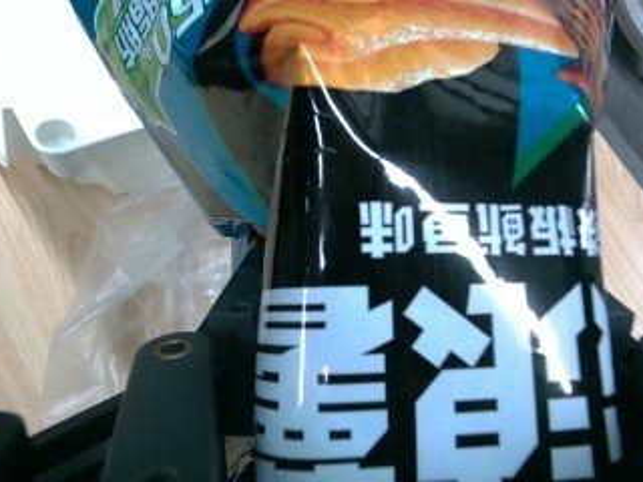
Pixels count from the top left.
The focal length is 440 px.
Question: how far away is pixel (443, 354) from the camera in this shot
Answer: Around 59 millimetres

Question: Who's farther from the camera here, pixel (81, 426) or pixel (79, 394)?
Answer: Pixel (79, 394)

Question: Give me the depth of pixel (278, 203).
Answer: Around 65 millimetres

